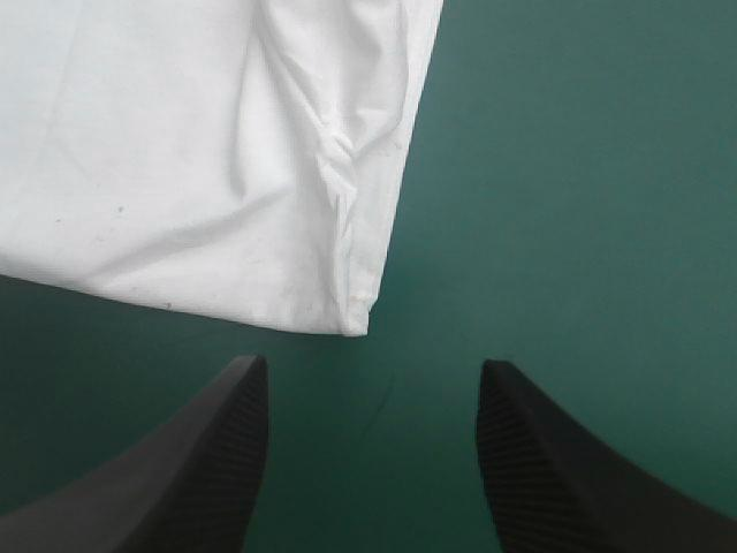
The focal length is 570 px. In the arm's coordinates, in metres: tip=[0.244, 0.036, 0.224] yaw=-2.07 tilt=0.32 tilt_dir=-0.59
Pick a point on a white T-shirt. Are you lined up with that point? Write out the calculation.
White T-shirt: at (203, 152)
Going straight down, the gripper lands at: (360, 306)
Error right in the image ~ -0.071 m
Error up in the image ~ 0.068 m
Image right, in the arm's axes = (cos(yaw), sin(yaw)) = (cos(-2.07), sin(-2.07)) = (-0.479, -0.878)
Image up, in the arm's axes = (-sin(yaw), cos(yaw)) = (0.878, -0.479)
Move = error right * image right + error up * image up = -0.071 * (-0.479, -0.878) + 0.068 * (0.878, -0.479) = (0.094, 0.030) m
New position = tip + move = (0.244, 0.036) + (0.094, 0.030) = (0.338, 0.066) m
Length of the move = sqrt(0.094**2 + 0.030**2) = 0.099 m
Lined up (within 0.02 m)? 0.099 >= 0.02, so no
